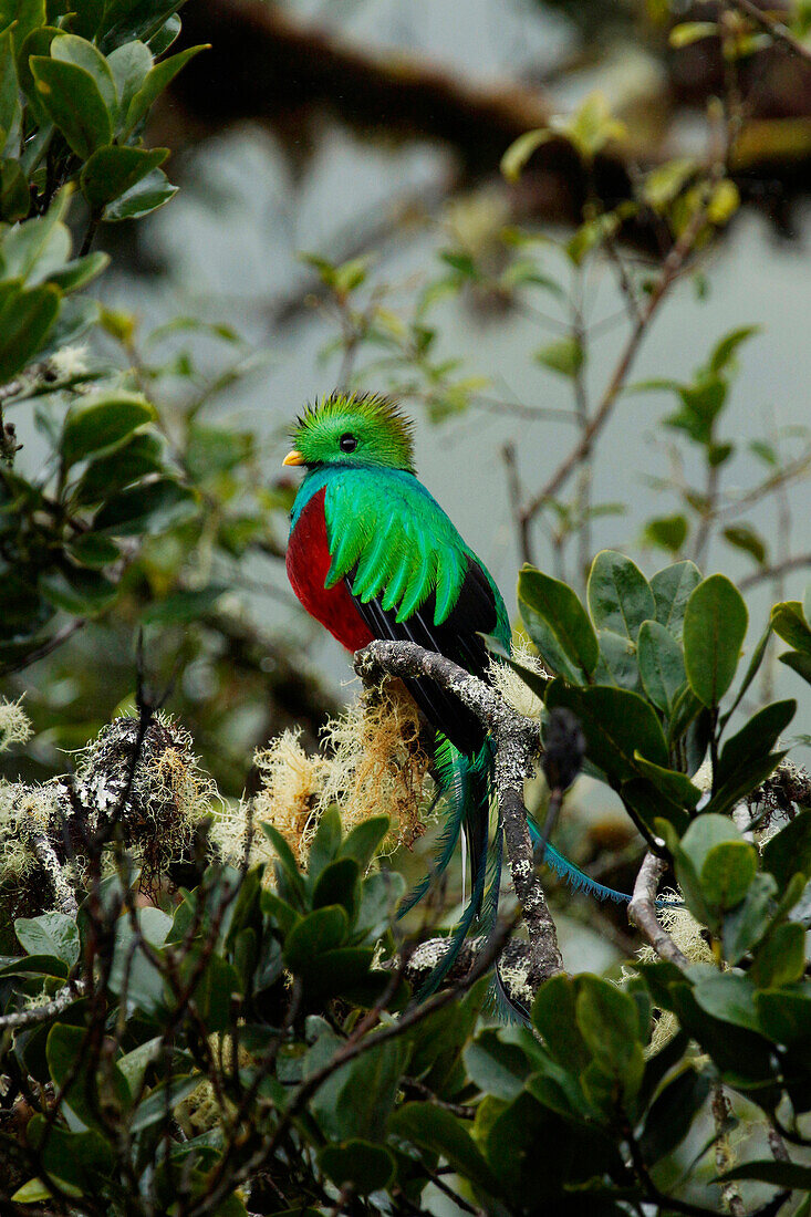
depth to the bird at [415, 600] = 1.53 m
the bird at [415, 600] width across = 0.16 m
